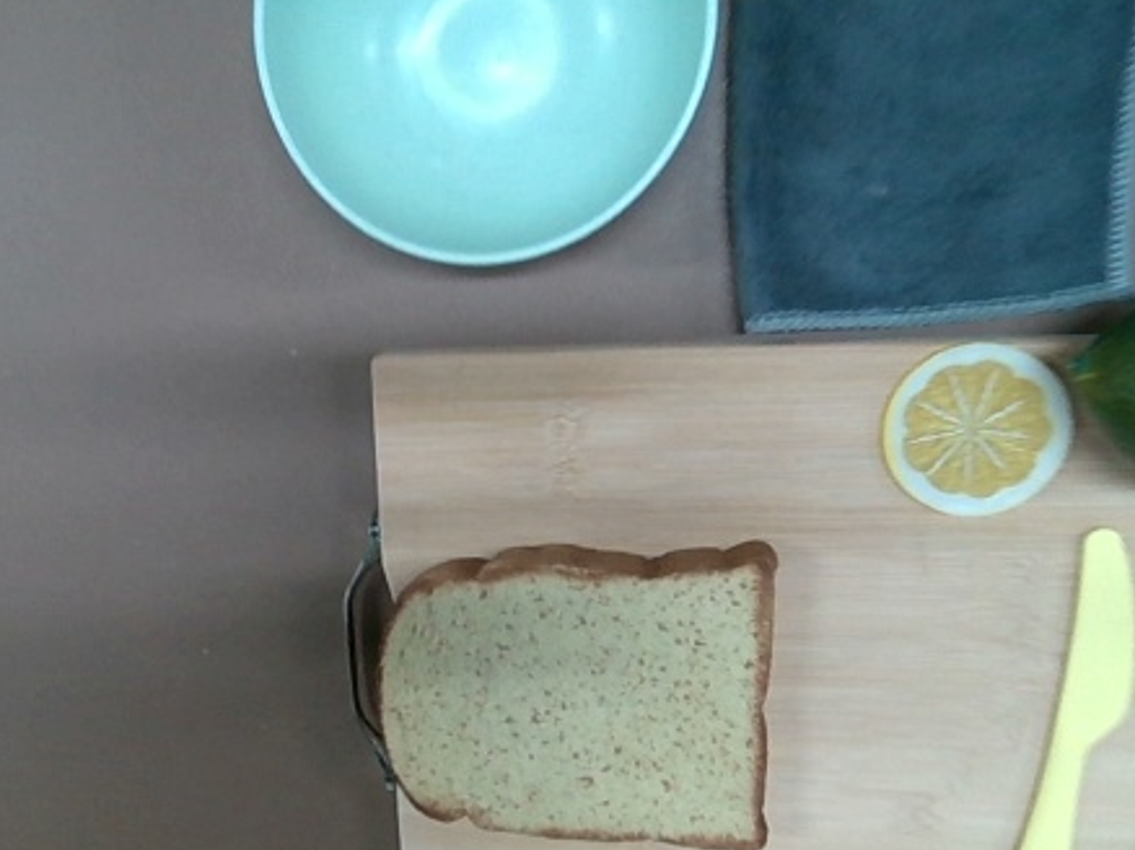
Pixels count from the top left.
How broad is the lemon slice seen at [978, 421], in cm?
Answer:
6 centimeters
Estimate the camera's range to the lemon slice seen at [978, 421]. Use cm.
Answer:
33 centimeters
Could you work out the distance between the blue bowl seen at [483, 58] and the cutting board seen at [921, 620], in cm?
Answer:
25 centimeters
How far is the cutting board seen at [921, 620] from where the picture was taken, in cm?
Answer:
35 centimeters
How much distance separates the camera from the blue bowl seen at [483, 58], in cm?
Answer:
33 centimeters
